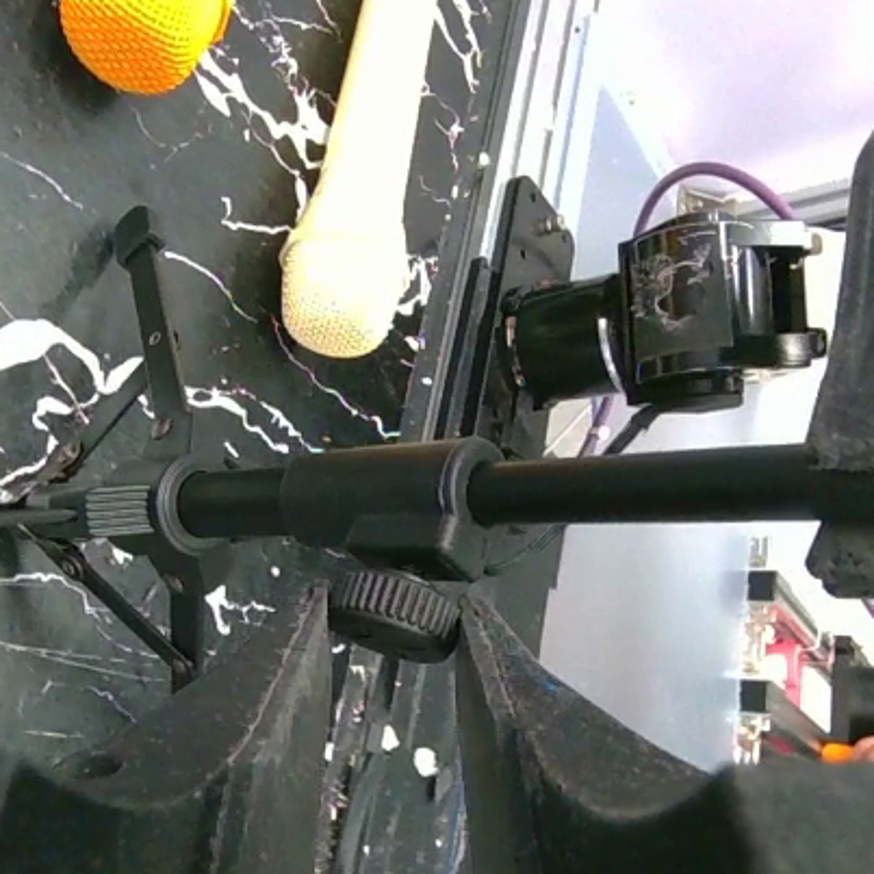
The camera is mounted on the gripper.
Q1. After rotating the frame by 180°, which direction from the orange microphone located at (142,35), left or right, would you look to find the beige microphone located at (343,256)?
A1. left

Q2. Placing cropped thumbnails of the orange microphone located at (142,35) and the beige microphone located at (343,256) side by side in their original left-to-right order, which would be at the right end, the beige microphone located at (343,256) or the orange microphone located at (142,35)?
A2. the beige microphone

